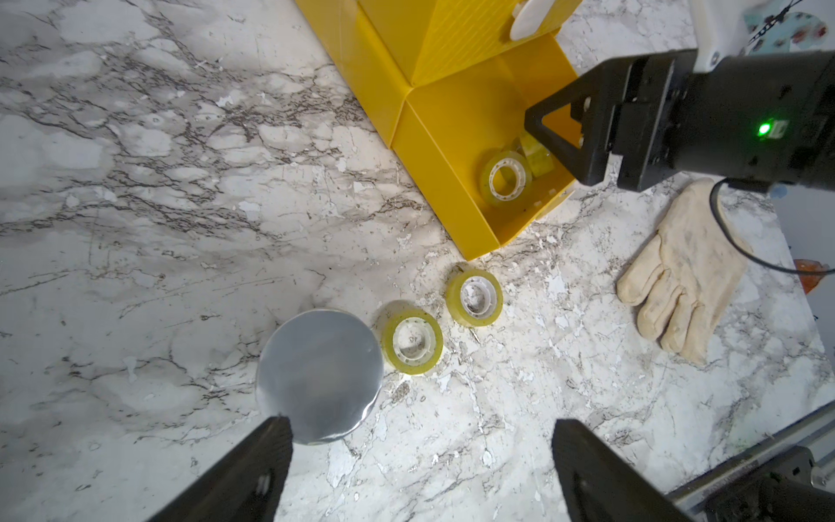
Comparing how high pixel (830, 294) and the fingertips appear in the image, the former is higher.
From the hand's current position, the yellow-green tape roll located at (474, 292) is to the right.
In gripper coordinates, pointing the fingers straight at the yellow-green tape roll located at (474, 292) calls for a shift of 2.0 inches right and 2.2 inches down.
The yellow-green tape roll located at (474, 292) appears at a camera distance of 10.8 inches.
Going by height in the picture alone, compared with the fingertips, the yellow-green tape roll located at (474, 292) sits higher.
